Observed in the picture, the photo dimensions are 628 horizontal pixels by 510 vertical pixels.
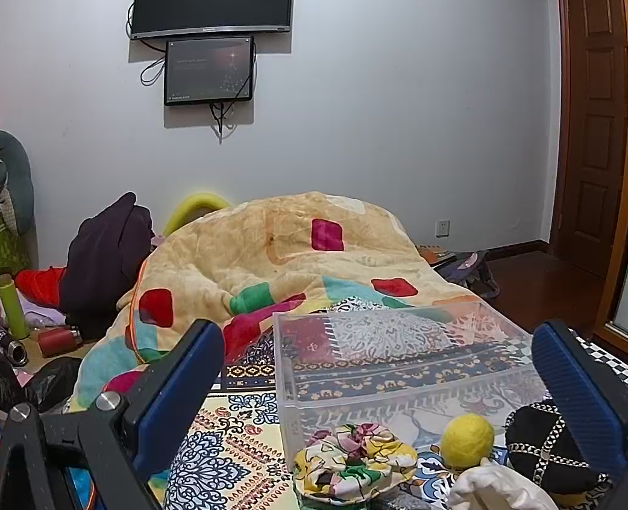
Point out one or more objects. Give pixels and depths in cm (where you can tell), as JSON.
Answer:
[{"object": "yellow patchwork quilt", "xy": [281, 262], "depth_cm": 86.5}, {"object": "black studded pouch", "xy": [549, 454], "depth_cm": 19.4}, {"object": "clear plastic bin", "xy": [402, 364]}, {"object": "patterned bedspread", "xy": [234, 467], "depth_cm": 27.4}, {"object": "floral scrunchie", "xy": [351, 457], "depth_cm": 23.3}, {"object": "yellow felt ball", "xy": [467, 440], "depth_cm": 24.6}]

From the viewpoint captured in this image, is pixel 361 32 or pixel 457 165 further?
pixel 457 165

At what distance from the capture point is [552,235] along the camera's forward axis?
83.03 inches

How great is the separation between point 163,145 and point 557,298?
2.095 m

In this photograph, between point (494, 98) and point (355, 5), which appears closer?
point (355, 5)

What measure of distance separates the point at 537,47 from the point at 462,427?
2.430 meters

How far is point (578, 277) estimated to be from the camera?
5.894 feet

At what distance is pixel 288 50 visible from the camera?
150.4 cm

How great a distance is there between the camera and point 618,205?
1.531 meters

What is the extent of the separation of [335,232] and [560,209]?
73.55 inches

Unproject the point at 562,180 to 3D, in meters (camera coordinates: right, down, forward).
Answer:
(1.572, -0.457, 1.947)

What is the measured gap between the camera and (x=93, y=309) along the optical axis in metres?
0.802

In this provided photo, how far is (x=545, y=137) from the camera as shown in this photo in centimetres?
197.9

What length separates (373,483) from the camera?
0.196 m

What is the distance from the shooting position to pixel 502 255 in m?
2.177

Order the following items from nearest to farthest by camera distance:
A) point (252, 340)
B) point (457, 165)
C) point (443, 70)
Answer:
point (252, 340)
point (443, 70)
point (457, 165)

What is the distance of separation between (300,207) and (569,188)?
1890 millimetres

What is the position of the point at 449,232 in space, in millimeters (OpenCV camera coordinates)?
(777, -123, 2035)
